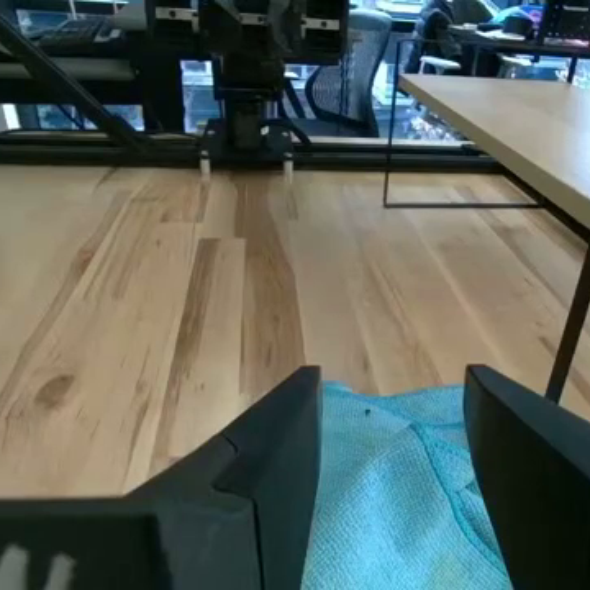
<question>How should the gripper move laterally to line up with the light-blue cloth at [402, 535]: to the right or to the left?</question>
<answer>Right.</answer>
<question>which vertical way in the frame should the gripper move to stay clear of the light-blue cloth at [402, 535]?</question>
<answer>Up.</answer>
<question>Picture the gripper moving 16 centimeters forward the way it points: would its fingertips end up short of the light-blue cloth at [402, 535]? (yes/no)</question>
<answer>No.</answer>
